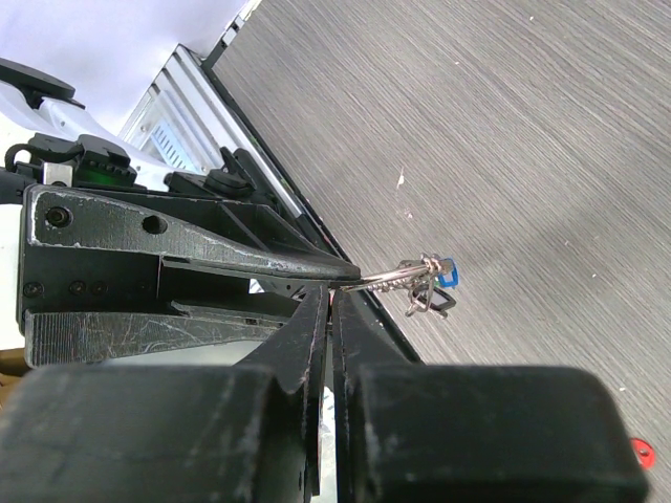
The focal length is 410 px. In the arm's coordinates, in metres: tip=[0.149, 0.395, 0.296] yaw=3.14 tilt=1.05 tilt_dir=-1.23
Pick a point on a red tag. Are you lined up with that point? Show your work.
Red tag: pixel (644, 451)
Where the gripper would land if it went straight down: (480, 291)
Error right in the picture ≈ 0.081 m
Error up in the picture ≈ -0.007 m
Picture right, in the arm's axes = (cos(yaw), sin(yaw)) = (cos(3.14), sin(3.14)) = (-1.000, 0.002)
Picture up, in the arm's axes = (-sin(yaw), cos(yaw)) = (-0.002, -1.000)
Move = error right × picture right + error up × picture up = 0.081 × (-1.000, 0.002) + (-0.007) × (-0.002, -1.000) = (-0.081, 0.007) m
New position = tip + move = (0.149, 0.395) + (-0.081, 0.007) = (0.068, 0.402) m
Length of the move = √((-0.081)² + 0.007²) = 0.081 m
Lined up (within 0.02 m)? 0.081 ≥ 0.02, so no
